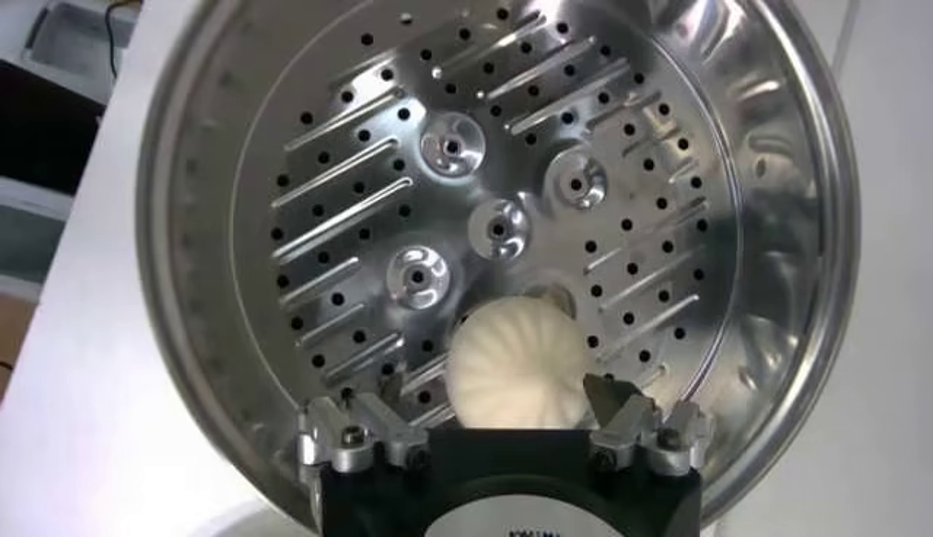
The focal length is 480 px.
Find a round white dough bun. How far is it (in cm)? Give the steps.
Pixel: (519, 361)
Endpoints: (448, 363), (591, 363)
Apparent size = 591 - 448 = 143 px
Actual size ≈ 7.0 cm
Distance = focal length × actual size / apparent size = 480 × 7.0 / 143 = 23.5 cm
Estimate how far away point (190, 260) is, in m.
0.210
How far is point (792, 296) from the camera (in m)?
0.225
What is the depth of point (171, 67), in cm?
18.1
